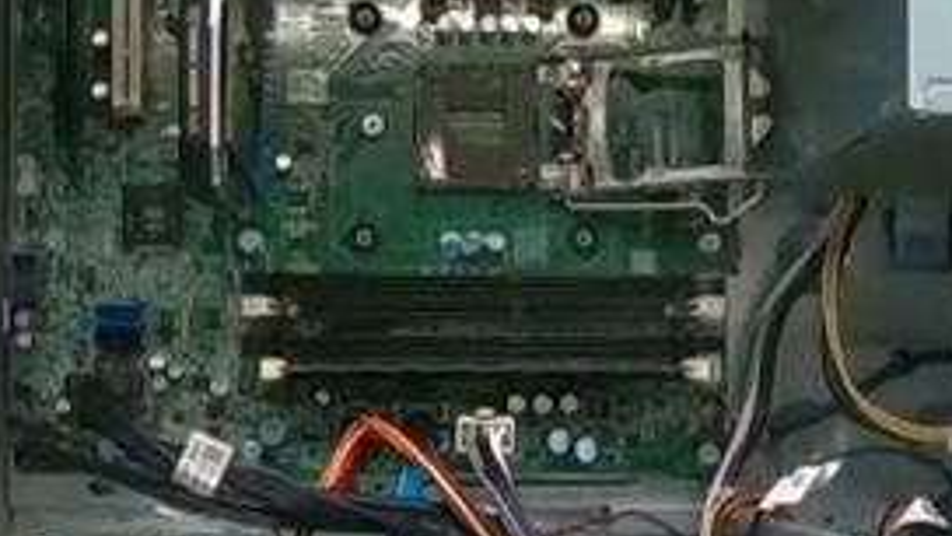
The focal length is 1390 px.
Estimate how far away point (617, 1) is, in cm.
47.4
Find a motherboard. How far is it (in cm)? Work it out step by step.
Location: (390, 92)
Edge pixels: (20, 80), (765, 94)
Size in pixels = sqrt((765 - 20)^2 + (94 - 80)^2) = 745 px
True size ≈ 24.9 cm
Distance from the camera = focal length * true size / size in pixels = 1390 * 24.9 / 745 = 46.5 cm
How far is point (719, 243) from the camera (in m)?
0.48
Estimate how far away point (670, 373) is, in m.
0.47
